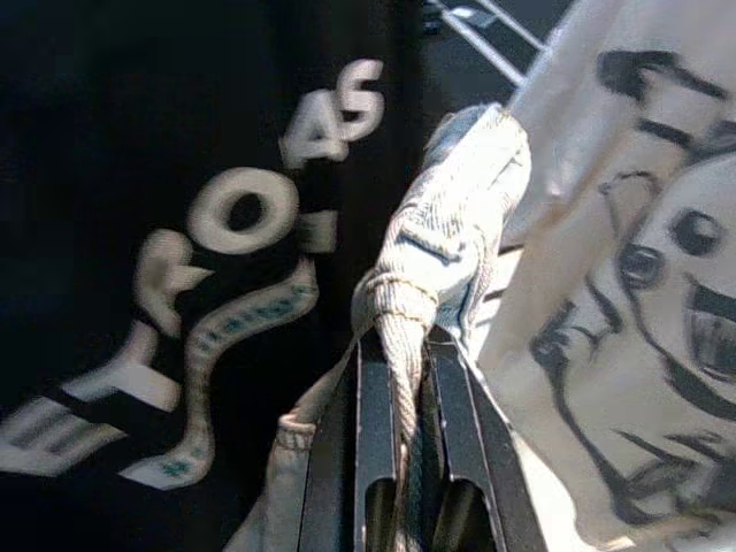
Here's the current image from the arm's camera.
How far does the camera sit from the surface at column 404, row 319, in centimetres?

8.9 centimetres.

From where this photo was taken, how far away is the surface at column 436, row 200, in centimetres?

10.7 centimetres.

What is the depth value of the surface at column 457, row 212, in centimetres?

10.7 centimetres.

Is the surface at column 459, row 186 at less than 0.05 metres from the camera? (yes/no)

No.

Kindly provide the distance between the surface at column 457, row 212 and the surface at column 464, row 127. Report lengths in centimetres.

3.6 centimetres.

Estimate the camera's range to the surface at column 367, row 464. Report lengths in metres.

0.067 metres.

